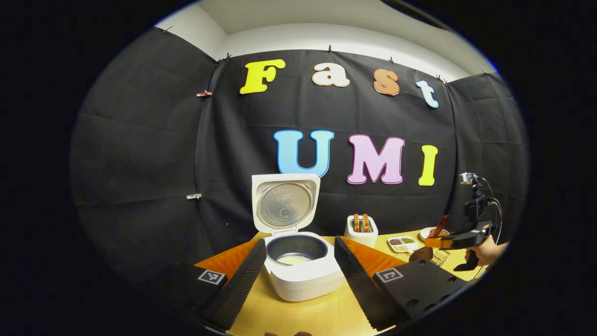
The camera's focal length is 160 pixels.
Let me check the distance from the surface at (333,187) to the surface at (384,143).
They're about 41.2 cm apart.

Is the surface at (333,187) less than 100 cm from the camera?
yes

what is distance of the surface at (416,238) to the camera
Close to 59.9 cm.

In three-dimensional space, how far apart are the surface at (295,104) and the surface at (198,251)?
~120.9 cm

